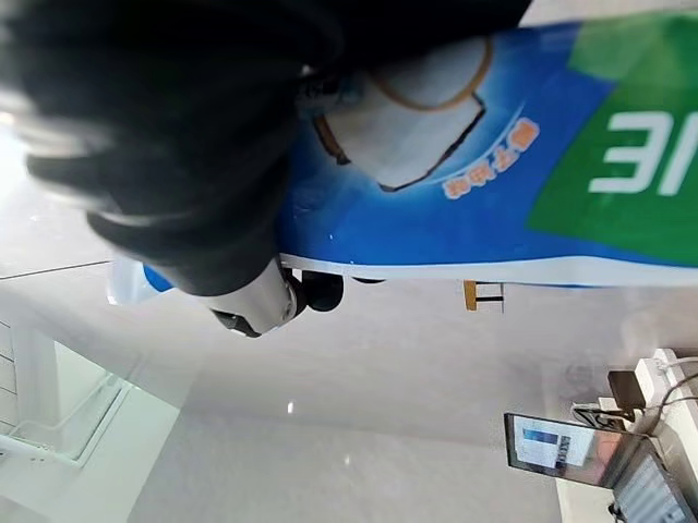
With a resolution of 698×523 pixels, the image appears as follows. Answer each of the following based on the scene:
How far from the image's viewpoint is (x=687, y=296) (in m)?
0.519

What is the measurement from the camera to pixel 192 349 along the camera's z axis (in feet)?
3.753

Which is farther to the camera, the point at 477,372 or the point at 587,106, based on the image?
the point at 477,372

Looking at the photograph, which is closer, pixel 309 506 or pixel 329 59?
pixel 329 59

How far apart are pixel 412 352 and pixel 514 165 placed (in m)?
0.837

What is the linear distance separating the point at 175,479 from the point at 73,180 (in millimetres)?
1917

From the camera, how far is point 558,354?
724 mm

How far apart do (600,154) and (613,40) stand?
0.87 inches

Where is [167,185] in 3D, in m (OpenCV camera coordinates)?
(-0.032, -0.018, 0.067)

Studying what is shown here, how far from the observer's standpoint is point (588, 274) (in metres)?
0.079

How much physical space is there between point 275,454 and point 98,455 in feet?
3.296

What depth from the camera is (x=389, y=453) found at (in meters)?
1.337

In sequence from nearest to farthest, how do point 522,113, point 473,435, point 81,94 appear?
point 81,94
point 522,113
point 473,435

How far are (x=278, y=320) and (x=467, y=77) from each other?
93mm

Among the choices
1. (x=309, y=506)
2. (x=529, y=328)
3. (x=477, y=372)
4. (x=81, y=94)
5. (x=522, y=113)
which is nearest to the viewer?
(x=81, y=94)

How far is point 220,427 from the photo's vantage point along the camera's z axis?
1.678 m

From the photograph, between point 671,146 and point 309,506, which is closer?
point 671,146

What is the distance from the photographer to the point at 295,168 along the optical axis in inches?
3.87

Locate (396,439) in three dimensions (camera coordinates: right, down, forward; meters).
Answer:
(0.255, 0.635, 1.362)

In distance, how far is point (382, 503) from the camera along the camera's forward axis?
123.6 cm

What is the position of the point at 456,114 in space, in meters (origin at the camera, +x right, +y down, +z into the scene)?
(0.029, -0.038, 0.080)

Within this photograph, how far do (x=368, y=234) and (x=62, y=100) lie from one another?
0.068 meters

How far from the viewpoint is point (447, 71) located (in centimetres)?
7.9
